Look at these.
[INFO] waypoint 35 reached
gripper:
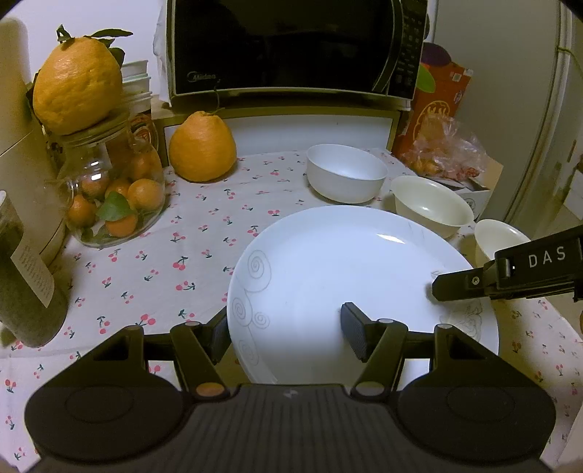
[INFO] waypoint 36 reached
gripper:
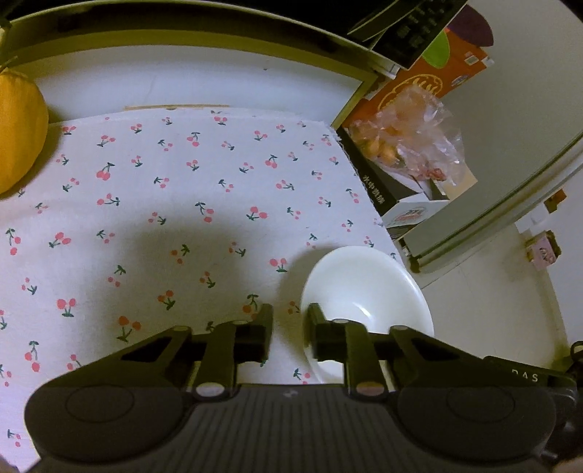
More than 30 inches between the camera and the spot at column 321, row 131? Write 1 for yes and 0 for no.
0
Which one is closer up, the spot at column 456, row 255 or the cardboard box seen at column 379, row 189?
the cardboard box seen at column 379, row 189
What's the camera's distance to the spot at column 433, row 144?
~17.4 inches
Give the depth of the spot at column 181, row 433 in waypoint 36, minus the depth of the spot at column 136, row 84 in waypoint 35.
-8.6 inches
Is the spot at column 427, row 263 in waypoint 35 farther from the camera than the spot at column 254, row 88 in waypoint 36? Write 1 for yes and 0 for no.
0
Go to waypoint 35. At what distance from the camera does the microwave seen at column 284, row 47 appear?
~12.2 inches
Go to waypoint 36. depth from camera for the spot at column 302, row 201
~9.4 inches
